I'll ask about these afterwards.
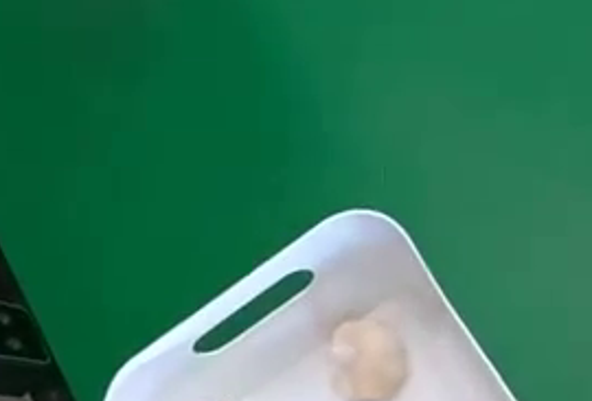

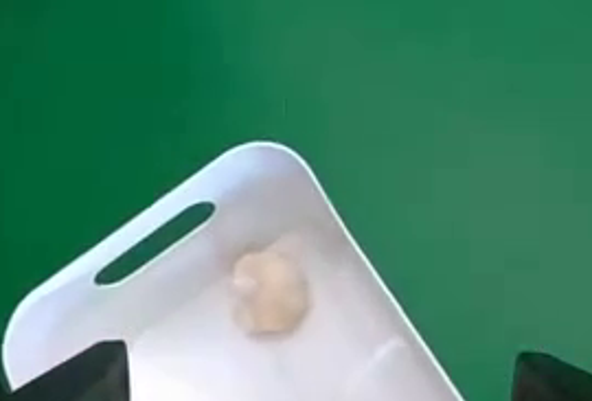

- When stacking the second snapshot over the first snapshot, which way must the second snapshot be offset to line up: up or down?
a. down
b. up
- a
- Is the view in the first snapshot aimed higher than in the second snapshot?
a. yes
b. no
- a
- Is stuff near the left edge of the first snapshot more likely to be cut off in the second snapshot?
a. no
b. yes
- b
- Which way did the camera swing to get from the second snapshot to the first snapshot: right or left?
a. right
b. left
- b
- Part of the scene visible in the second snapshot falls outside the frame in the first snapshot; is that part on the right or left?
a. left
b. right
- b
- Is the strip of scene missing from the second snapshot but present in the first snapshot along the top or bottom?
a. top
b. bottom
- a
